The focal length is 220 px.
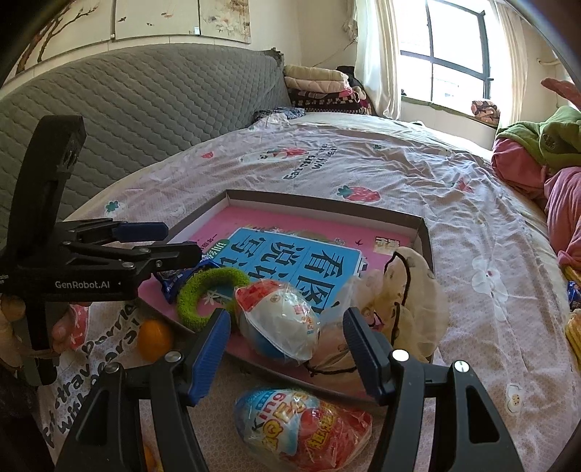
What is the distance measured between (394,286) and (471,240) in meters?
0.231

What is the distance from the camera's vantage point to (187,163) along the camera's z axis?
0.560m

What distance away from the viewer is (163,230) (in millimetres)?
202

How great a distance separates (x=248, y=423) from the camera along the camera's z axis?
8.8cm

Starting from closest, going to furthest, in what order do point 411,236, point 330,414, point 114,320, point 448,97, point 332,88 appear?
point 330,414 < point 114,320 < point 411,236 < point 332,88 < point 448,97

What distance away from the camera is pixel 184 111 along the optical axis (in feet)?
2.445

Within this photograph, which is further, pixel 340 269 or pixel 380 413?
pixel 340 269

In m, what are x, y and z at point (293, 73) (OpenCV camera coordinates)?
(0.038, -1.466, 1.371)

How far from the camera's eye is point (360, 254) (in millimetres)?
241

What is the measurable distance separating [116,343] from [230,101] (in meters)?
1.225

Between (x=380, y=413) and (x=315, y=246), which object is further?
(x=315, y=246)

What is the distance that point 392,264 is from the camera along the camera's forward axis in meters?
0.148

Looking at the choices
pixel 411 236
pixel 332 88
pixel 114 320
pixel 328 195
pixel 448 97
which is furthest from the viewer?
pixel 448 97

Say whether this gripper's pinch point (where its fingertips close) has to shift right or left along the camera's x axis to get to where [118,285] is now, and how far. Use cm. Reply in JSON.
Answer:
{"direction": "left", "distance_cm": 9.0}

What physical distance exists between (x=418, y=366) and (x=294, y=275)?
0.167 metres

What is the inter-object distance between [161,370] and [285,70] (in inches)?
79.81

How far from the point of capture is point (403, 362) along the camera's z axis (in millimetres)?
69

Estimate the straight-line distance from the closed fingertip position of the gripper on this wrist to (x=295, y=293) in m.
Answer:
0.022

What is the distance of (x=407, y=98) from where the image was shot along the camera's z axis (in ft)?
5.992

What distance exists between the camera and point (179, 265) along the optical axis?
146 millimetres

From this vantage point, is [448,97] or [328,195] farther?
[448,97]

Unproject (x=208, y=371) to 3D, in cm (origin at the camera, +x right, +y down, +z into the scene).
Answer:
(-3.4, 5.0, 8.1)

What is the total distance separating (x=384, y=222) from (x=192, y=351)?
10.25 inches

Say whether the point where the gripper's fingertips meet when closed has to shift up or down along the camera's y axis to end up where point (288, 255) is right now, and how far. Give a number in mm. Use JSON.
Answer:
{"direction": "up", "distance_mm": 35}

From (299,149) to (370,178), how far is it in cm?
24.3

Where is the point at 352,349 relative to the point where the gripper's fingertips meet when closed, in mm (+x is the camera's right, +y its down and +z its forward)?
(30, 10, -31)

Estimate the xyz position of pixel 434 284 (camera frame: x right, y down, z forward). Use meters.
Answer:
(0.089, 0.019, 0.114)
